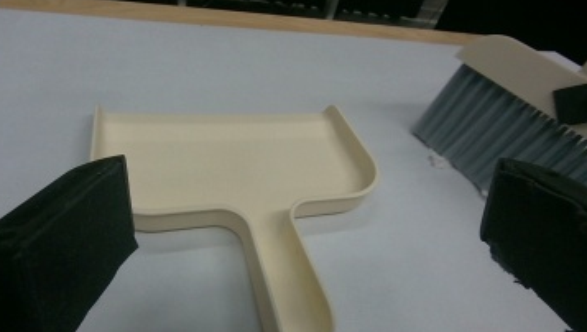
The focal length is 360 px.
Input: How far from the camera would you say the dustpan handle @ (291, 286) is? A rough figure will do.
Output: approx. 18 cm
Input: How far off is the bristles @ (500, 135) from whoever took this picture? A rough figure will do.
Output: approx. 27 cm
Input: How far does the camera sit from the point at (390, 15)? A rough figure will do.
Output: approx. 253 cm
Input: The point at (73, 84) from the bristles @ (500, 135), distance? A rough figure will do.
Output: approx. 32 cm
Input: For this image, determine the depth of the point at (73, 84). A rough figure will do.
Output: approx. 25 cm
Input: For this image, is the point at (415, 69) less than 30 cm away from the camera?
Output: no
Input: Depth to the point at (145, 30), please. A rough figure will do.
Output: approx. 34 cm
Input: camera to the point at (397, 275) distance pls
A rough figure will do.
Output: approx. 20 cm
